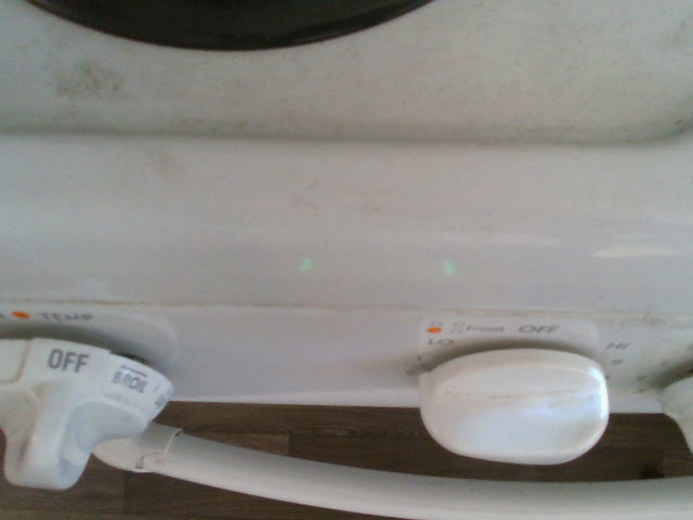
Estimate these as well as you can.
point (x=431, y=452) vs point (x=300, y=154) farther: Point (x=431, y=452).
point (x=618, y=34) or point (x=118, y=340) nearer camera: Point (x=618, y=34).
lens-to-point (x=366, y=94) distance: 14.9 centimeters.
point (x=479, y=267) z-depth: 14.5 centimeters.
